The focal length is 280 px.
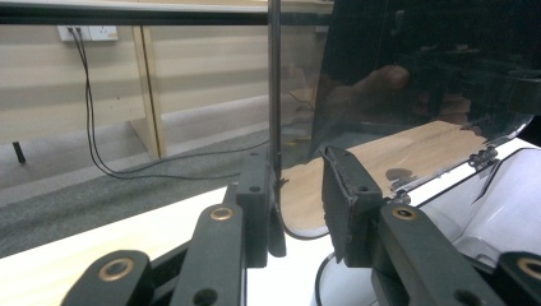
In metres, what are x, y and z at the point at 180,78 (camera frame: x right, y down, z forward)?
(-0.408, -0.339, 1.250)

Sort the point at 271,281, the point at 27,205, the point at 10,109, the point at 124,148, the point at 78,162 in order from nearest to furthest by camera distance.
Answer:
the point at 271,281, the point at 10,109, the point at 27,205, the point at 78,162, the point at 124,148

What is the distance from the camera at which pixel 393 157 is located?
168 millimetres

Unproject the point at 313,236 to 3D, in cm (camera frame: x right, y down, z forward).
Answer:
(1.9, 3.8, 12.5)

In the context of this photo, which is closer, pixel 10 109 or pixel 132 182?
pixel 10 109

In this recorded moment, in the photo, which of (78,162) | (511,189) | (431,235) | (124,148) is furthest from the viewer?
(124,148)

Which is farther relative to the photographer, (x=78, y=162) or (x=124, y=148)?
(x=124, y=148)

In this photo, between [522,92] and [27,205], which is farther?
[27,205]

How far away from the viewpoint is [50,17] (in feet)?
2.041

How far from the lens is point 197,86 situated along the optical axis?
1317 millimetres

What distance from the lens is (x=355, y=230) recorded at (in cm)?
7.6

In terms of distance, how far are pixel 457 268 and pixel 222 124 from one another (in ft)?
5.779

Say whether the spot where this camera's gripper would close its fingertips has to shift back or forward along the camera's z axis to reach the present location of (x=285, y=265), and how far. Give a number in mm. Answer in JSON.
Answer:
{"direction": "forward", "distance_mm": 97}

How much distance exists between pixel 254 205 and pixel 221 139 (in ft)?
5.188

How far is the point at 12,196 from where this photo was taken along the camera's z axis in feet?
3.593

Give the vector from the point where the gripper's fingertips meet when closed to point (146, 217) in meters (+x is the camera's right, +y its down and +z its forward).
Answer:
(-0.129, 0.054, 0.151)

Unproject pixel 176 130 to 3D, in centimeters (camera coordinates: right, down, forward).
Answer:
(-55.5, -13.4, 163.2)

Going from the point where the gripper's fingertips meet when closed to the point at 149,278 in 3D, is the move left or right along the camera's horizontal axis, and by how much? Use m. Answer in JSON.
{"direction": "left", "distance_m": 0.035}

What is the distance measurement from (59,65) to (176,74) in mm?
422

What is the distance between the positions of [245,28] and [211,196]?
118.6 centimetres

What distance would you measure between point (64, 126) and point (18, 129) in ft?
0.434

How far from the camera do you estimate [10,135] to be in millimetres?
982

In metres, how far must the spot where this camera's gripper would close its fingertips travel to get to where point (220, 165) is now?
1.335

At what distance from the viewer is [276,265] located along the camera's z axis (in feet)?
0.689

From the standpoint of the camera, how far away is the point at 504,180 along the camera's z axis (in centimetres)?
22.4

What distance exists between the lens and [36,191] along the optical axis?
1.127 metres

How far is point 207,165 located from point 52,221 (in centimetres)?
65.1
